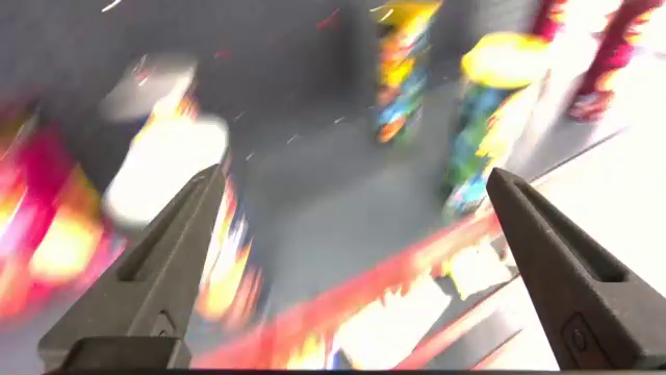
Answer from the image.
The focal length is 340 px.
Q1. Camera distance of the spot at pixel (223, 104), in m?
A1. The spot at pixel (223, 104) sits about 0.532 meters away.

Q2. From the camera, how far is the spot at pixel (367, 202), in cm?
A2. It's about 46.6 centimeters away.

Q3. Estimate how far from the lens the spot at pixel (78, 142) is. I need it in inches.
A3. I'd say 18.5 inches.

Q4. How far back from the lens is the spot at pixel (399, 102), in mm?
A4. About 537 millimeters.

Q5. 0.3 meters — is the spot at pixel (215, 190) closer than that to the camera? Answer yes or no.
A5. yes

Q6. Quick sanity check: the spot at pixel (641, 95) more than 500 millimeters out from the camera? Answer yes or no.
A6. yes

